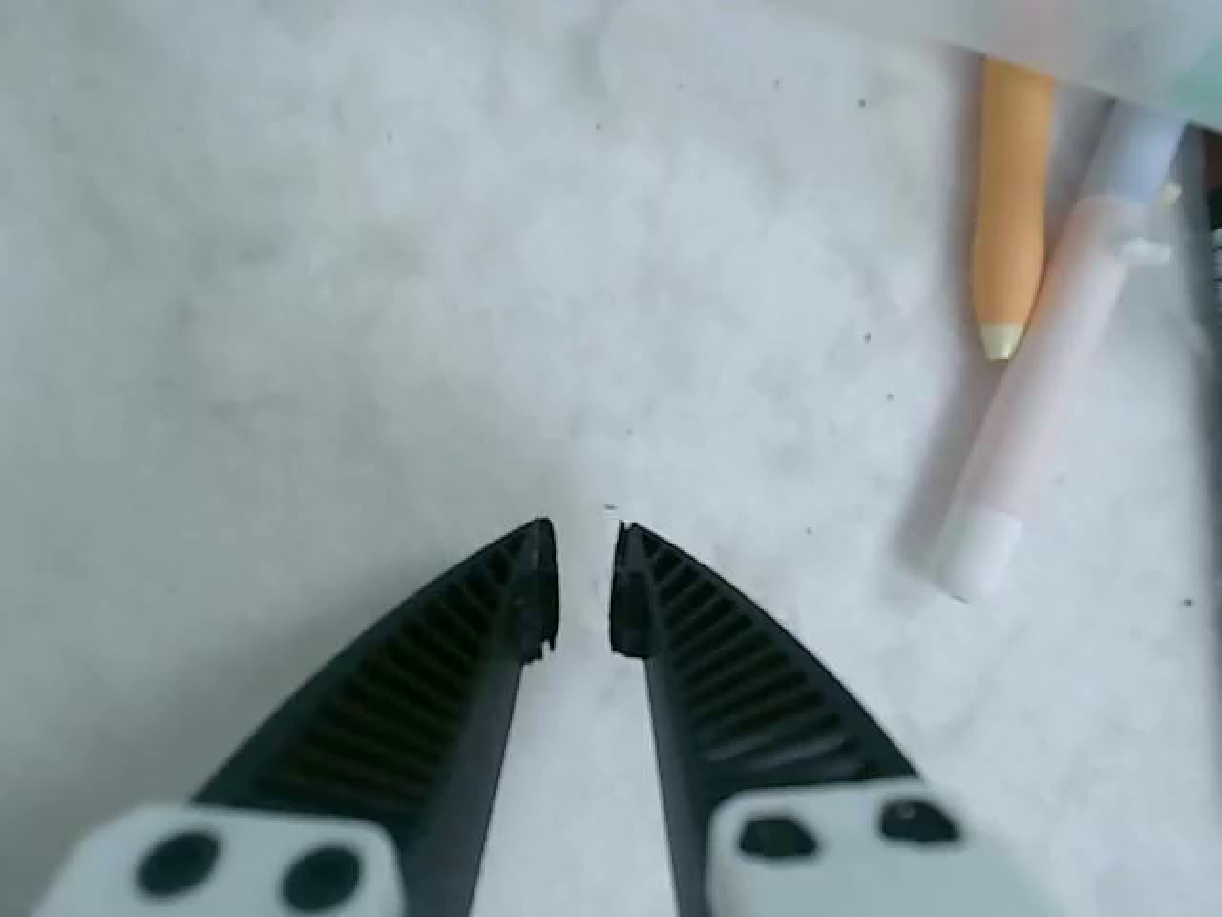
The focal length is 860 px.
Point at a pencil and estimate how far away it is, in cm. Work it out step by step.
Pixel: (1009, 182)
Edges: (1004, 360), (1017, 66)
Span in pixels = √((1017 − 1004)² + (360 − 66)²) = 294 px
Real span ≈ 6.2 cm
Distance from the camera = focal length × real span / span in pixels = 860 × 6.2 / 294 = 18.1 cm
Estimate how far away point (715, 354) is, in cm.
17.5
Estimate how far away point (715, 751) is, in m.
0.089
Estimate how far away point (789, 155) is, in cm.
18.0
